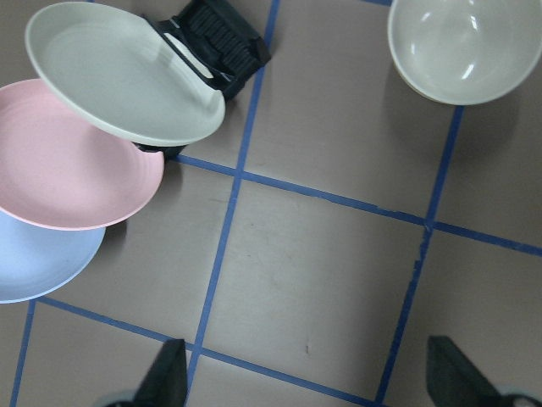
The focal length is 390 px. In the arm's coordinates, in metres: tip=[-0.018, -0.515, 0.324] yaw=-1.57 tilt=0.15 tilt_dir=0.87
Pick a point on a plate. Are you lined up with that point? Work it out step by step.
Plate: pixel (100, 57)
Going straight down, the gripper lands at: (316, 245)
Offset right in the image ≈ -0.220 m
Offset up in the image ≈ 0.213 m
Image right, in the arm's axes = (cos(yaw), sin(yaw)) = (cos(-1.57), sin(-1.57)) = (0.001, -1.000)
Image up, in the arm's axes = (-sin(yaw), cos(yaw)) = (1.000, 0.001)
Move = offset right * image right + offset up * image up = -0.220 * (0.001, -1.000) + 0.213 * (1.000, 0.001) = (0.213, 0.220) m
New position = tip + move = (-0.018, -0.515) + (0.213, 0.220) = (0.195, -0.295) m
Distance to move = sqrt(0.213^2 + 0.220^2) = 0.306 m
Lined up (within 0.02 m)? 0.306 >= 0.02, so no
